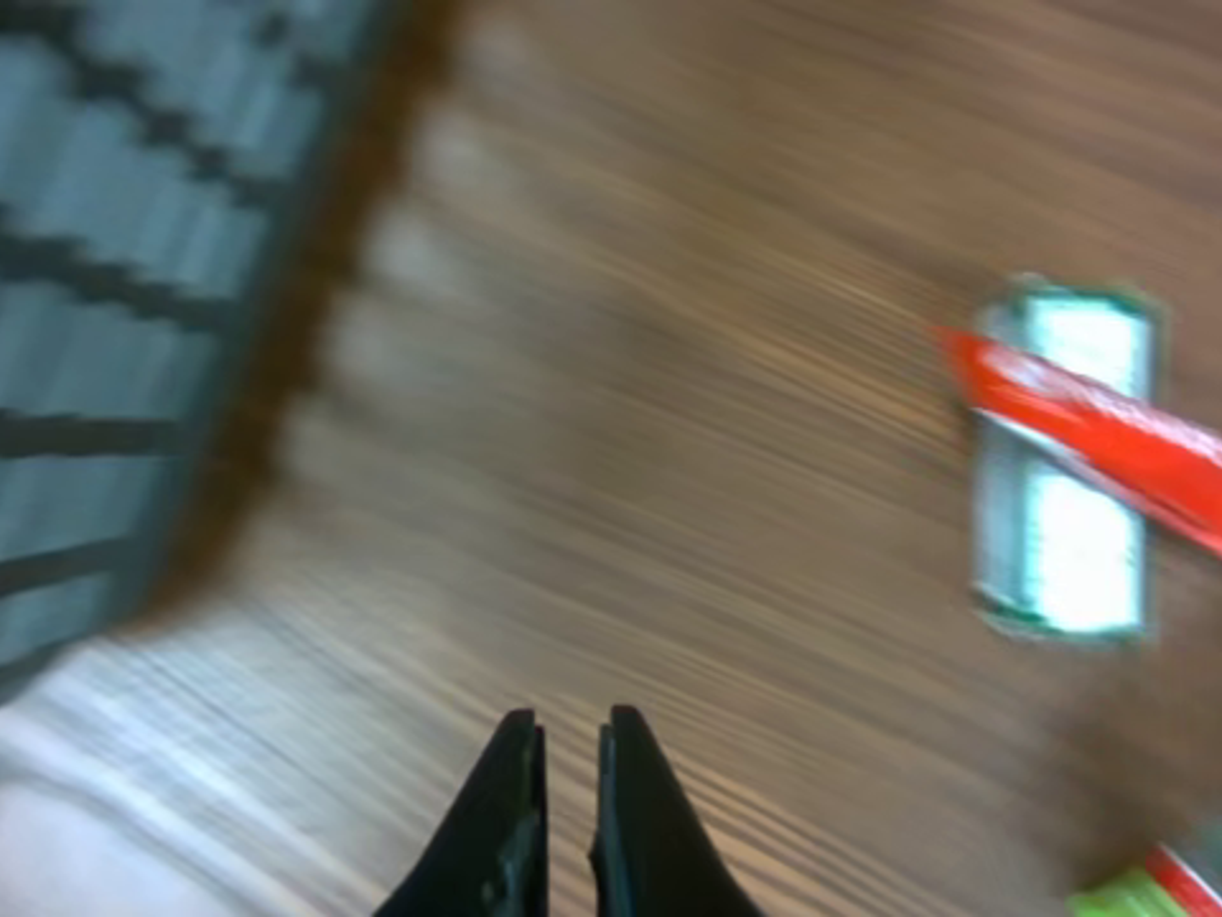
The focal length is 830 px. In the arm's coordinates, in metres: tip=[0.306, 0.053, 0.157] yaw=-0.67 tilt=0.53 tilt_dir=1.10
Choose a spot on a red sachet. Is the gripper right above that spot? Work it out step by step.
Red sachet: at (1205, 485)
Where the gripper would land: (636, 602)
Offset right in the picture ~ 0.152 m
Offset up in the picture ~ 0.038 m
Picture right, in the arm's axes = (cos(yaw), sin(yaw)) = (cos(-0.67), sin(-0.67)) = (0.784, -0.621)
Picture up, in the arm's axes = (-sin(yaw), cos(yaw)) = (0.621, 0.784)
Move = offset right * picture right + offset up * picture up = 0.152 * (0.784, -0.621) + 0.038 * (0.621, 0.784) = (0.143, -0.065) m
New position = tip + move = (0.306, 0.053) + (0.143, -0.065) = (0.449, -0.012) m
Distance to move = sqrt(0.143**2 + (-0.065)**2) = 0.157 m
Lined up (within 0.02 m)? 0.157 >= 0.02, so no
